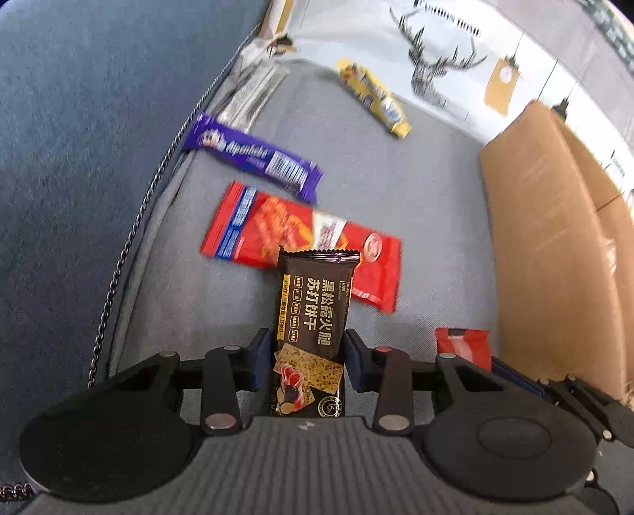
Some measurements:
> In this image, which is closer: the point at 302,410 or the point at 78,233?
the point at 78,233
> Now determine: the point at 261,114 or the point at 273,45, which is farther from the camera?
the point at 273,45
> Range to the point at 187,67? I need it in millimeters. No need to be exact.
about 150 mm
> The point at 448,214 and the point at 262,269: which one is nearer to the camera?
the point at 262,269
